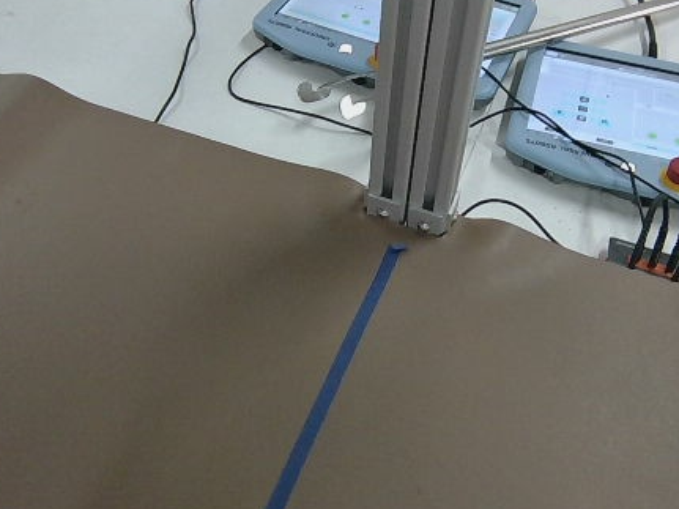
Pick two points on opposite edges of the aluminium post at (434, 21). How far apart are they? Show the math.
Physical size ≈ 6.3 cm
Opposite edges: (380, 11), (486, 31)
Size in the image = sqrt((486 - 380)^2 + (31 - 11)^2) = 108 px
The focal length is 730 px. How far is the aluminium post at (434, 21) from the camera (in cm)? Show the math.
Distance = focal length * physical size / size in the image = 730 * 6.3 / 108 = 42.6 cm
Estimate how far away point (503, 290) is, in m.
0.523
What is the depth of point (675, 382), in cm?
48.4
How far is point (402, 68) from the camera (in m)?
0.450
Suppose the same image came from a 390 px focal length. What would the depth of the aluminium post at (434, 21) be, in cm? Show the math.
Distance = focal length * physical size / size in the image = 390 * 6.3 / 108 = 22.8 cm
